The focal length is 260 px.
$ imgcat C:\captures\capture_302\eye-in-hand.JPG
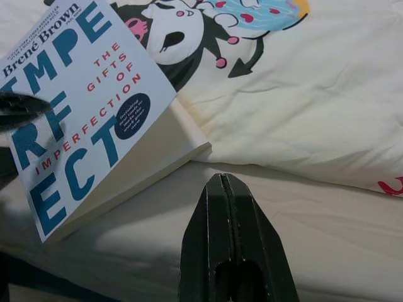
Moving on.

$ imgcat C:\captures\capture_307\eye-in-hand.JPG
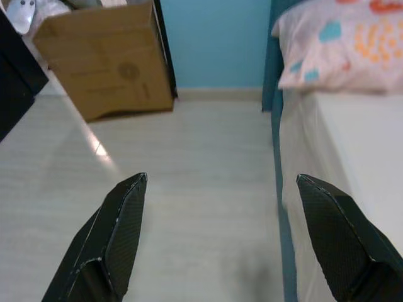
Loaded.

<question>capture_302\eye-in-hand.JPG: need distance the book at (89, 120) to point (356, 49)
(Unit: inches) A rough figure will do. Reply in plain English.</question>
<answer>My estimate is 9 inches.</answer>
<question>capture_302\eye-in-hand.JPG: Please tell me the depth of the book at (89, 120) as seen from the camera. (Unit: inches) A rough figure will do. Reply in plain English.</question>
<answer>That's 8 inches.</answer>
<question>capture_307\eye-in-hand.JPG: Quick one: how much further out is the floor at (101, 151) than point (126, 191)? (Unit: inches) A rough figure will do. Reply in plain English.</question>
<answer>The floor at (101, 151) sits 38 inches further back.</answer>
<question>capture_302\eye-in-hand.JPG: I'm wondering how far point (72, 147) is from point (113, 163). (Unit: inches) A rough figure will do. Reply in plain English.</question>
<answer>I get 2 inches.</answer>
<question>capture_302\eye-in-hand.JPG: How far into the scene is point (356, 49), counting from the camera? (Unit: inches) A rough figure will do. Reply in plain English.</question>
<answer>It's about 9 inches away.</answer>
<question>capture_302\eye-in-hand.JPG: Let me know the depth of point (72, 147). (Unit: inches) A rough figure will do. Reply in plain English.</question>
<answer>Approximately 8 inches.</answer>
